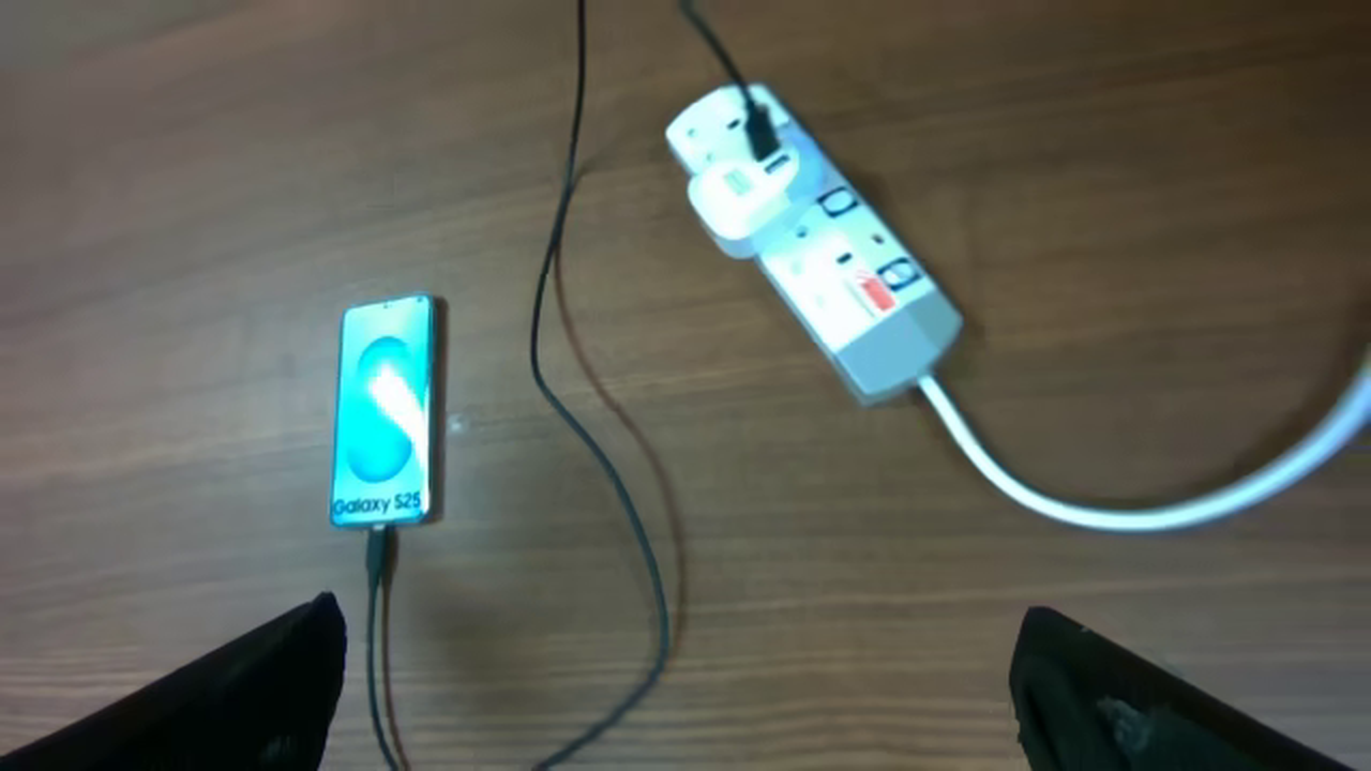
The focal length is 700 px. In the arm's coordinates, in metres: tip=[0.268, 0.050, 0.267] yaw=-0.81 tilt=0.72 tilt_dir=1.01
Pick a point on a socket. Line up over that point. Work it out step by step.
Socket: pixel (825, 236)
Where the gripper would land: (794, 589)
Offset right in the picture: about 0.023 m
Offset up in the picture: about 0.184 m
Picture right, in the arm's axes = (cos(yaw), sin(yaw)) = (cos(-0.81), sin(-0.81)) = (0.689, -0.724)
Picture up, in the arm's axes = (-sin(yaw), cos(yaw)) = (0.724, 0.689)
Move = offset right * picture right + offset up * picture up = 0.023 * (0.689, -0.724) + 0.184 * (0.724, 0.689) = (0.149, 0.110) m
New position = tip + move = (0.268, 0.050) + (0.149, 0.110) = (0.417, 0.160) m
Length of the move = sqrt(0.149^2 + 0.110^2) = 0.185 m
Lined up before moving (within 0.02 m)? 0.185 >= 0.02, so no
